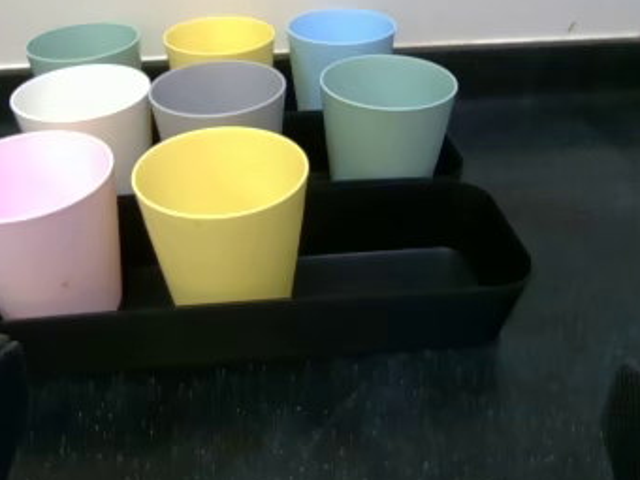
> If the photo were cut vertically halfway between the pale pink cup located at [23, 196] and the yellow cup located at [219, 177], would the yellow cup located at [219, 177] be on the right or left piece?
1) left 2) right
2)
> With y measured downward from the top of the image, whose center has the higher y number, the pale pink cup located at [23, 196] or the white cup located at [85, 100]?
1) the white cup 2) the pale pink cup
2)
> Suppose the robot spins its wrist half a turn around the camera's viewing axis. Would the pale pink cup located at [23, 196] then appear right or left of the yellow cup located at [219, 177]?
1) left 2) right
2)
